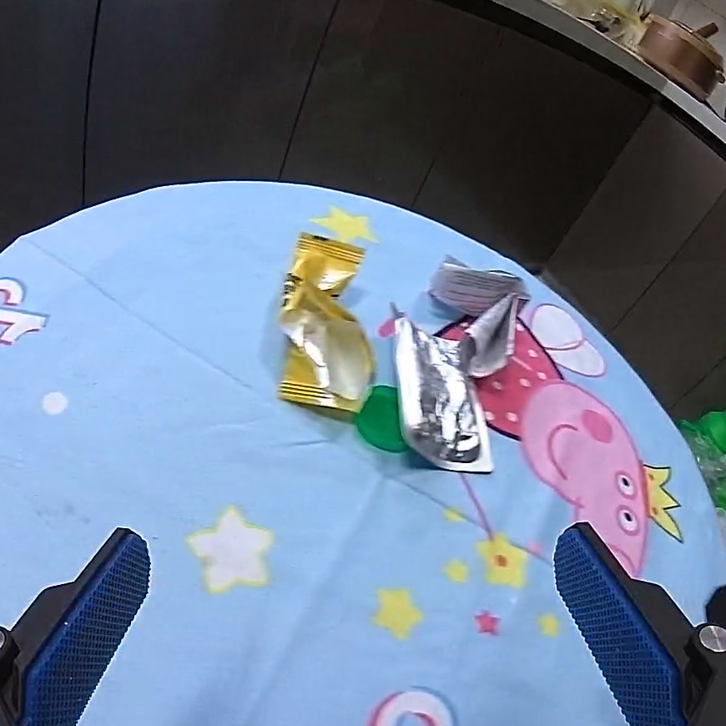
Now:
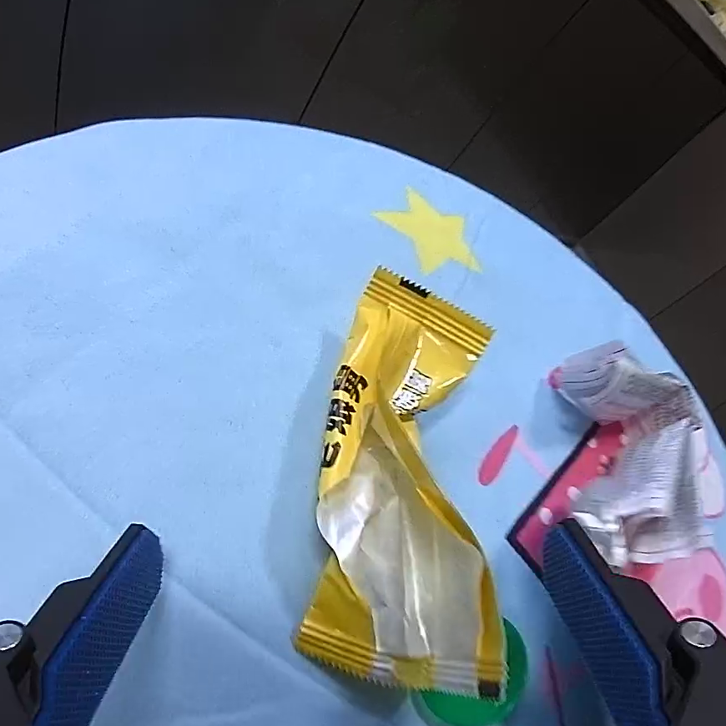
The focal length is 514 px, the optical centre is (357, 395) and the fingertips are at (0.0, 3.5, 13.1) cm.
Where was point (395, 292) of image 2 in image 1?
[311, 242]
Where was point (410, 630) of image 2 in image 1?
[340, 385]
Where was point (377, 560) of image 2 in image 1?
[316, 349]
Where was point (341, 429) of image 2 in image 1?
[289, 293]
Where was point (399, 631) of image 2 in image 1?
[332, 382]
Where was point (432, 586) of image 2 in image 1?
[349, 369]
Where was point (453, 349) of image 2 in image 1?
[344, 262]
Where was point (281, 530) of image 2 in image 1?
[267, 349]
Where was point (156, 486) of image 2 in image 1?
[202, 332]
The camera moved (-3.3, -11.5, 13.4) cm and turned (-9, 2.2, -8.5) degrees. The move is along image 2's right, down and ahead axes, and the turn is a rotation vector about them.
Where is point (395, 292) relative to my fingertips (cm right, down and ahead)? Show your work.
Same point in image 1: (311, 242)
Lens distortion: small
Corrected for the turn = (311, 242) rotated by (9, -2.2, 8.5) degrees = (318, 141)
Parallax in y = 141 - 292 = -151 px
Pixels from centre = 141 - 395 = -254 px
Depth = (focal length * move down - pixels from centre * move ahead) / parallax = (514 * (-11.5) - (-254) * 13.4) / (-151) = (-5911 - (-3403.6)) / (-151) = -2507.4 / (-151) = 16.6 cm
Right of the camera = (x - centre x) * depth / focal length = (395 - 357) * 16.6 / 514 = 1.2 cm
Down from the camera = (y - centre y) * depth / focal length = (292 - 395) * 16.6 / 514 = -3.3 cm
From the fingertips = (right, down, depth) - fingertips = (1.2, -3.3, 16.6) - (0.0, 3.5, 13.1) = (1.2, -6.8, 3.5) cm
Between the fingers? no
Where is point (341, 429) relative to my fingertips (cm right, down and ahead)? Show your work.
Same point in image 1: (289, 293)
Lens distortion: small
Corrected for the turn = (289, 293) rotated by (9, -2.2, 8.5) degrees = (288, 194)
Parallax in y = 194 - 429 = -235 px
Pixels from centre = 194 - 395 = -201 px
Depth = (focal length * move down - pixels from centre * move ahead) / parallax = (514 * (-11.5) - (-201) * 13.4) / (-235) = (-5911 - (-2693.4)) / (-235) = -3217.6 / (-235) = 13.7 cm
Right of the camera = (x - centre x) * depth / focal length = (341 - 357) * 13.7 / 514 = -0.4 cm
Down from the camera = (y - centre y) * depth / focal length = (429 - 395) * 13.7 / 514 = 0.9 cm
From the fingertips = (right, down, depth) - fingertips = (-0.4, 0.9, 13.7) - (0.0, 3.5, 13.1) = (-0.4, -2.6, 0.6) cm
Between the fingers? no
